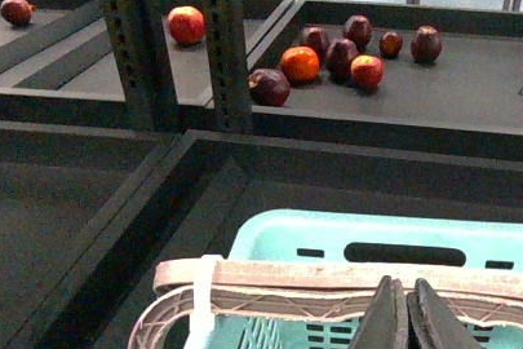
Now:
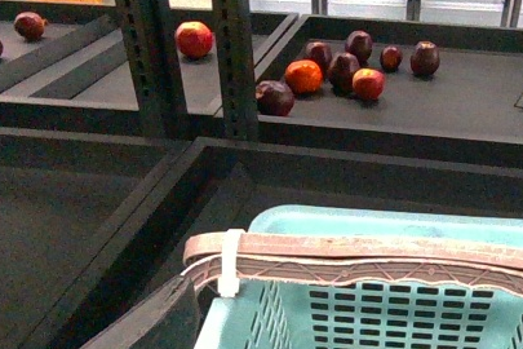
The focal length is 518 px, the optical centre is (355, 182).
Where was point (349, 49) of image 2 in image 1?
[347, 35]
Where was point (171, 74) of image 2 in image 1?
[158, 63]
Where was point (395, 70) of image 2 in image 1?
[395, 56]
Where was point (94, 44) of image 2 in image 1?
[84, 30]
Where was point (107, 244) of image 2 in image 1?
[90, 247]
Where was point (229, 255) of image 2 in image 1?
[202, 287]
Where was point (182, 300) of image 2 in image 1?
on the gripper
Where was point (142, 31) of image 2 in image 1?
[126, 19]
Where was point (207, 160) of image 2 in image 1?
[197, 155]
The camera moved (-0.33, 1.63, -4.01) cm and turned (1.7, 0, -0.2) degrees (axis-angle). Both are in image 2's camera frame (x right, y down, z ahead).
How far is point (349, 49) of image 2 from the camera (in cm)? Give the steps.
Same point in image 1: (347, 35)
Lens distortion: small
Without the rotation = (347, 35) rotated by (-1.7, 0, 0.2) degrees = (348, 51)
Disparity in y = 51 − 49 = 2 px, too small to triangulate
Estimated depth ≈ 140.2 cm
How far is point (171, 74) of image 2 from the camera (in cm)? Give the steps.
Same point in image 1: (158, 63)
Lens distortion: small
Without the rotation = (158, 63) rotated by (-1.7, 0, 0.2) degrees = (160, 78)
Disparity in x = 160 − 171 = -11 px
Pixels from centre = 160 − 355 = -195 px
Depth = (focal length × move right − pixels from centre × move ahead) ÷ disparity = (518 × (-0.33) − (-195) × (-4.01)) ÷ (-11) = (-170.94 − 781.95) ÷ (-11) = -952.89 ÷ (-11) = 86.6 cm
